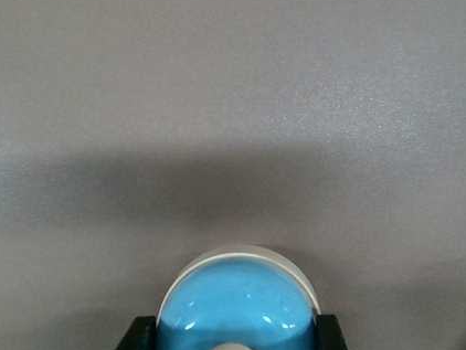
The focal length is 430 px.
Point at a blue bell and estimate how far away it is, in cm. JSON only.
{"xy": [236, 349], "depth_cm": 12.9}
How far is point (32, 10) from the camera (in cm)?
16.6
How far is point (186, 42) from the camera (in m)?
0.166
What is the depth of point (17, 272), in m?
0.172
